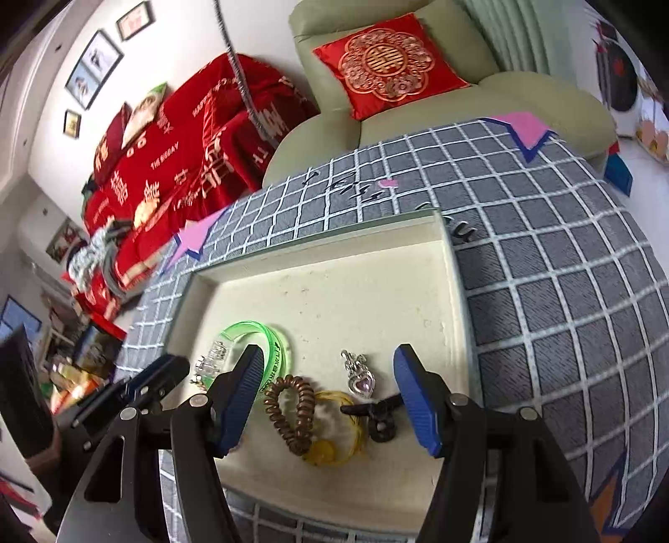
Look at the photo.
**Question:** What's the range from the camera to pixel (312, 254) in inches? Roughly is fine. Write numbers in words.
**Answer:** nine inches

**Question:** What's the range from the camera to pixel (312, 82) in inches? Roughly is fine. Write numbers in words.
**Answer:** thirty-two inches

**Question:** What's the range from the camera to pixel (458, 160) in inches? Roughly is fine. Write numbers in words.
**Answer:** ten inches

